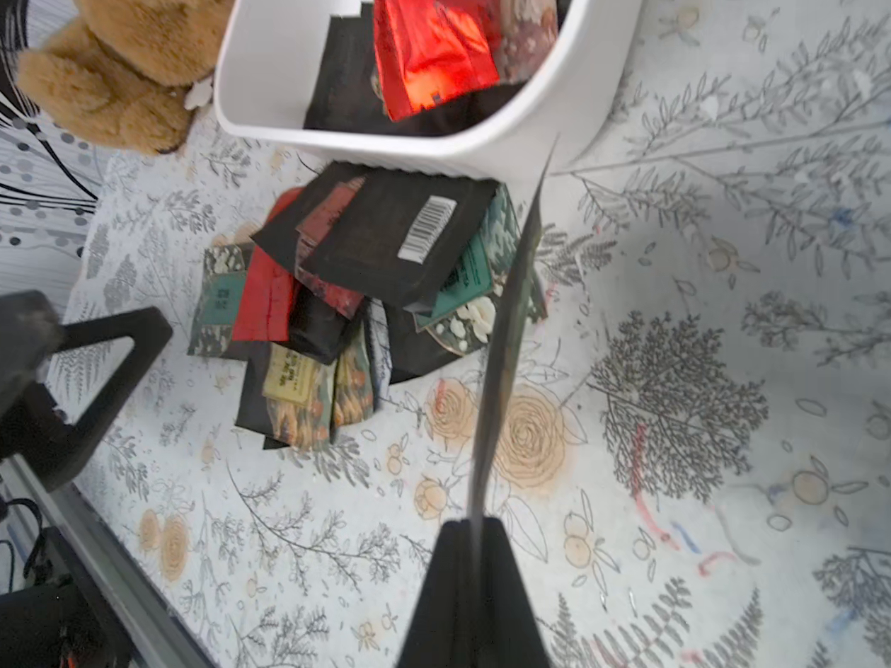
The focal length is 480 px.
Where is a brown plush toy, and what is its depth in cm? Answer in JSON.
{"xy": [106, 103], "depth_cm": 39.7}
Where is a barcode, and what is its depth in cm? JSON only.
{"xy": [432, 218], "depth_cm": 23.1}
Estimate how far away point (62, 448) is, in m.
0.201
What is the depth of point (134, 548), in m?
0.363
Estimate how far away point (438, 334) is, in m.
0.229
